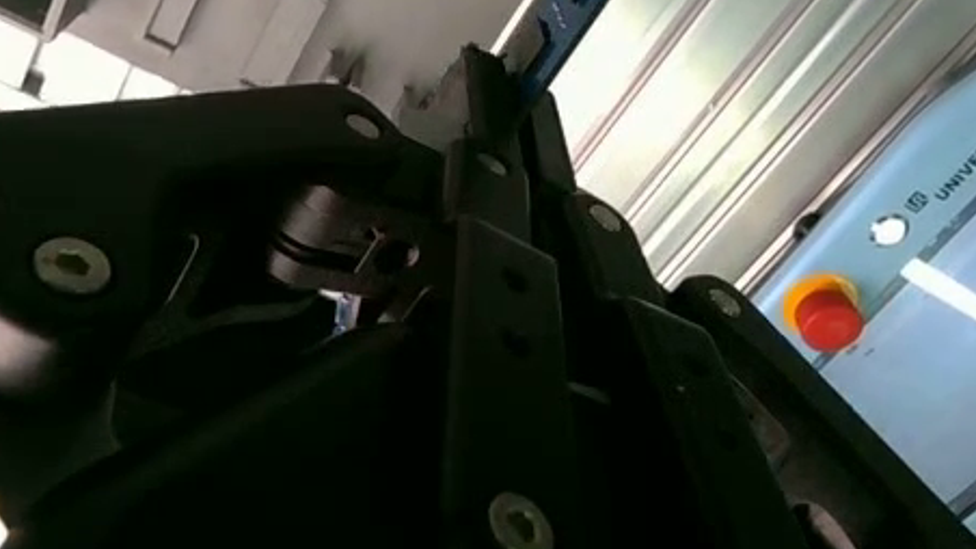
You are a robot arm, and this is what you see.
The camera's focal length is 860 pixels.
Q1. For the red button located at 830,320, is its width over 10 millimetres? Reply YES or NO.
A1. YES

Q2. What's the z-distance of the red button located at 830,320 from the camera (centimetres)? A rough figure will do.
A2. It's 39 centimetres away.

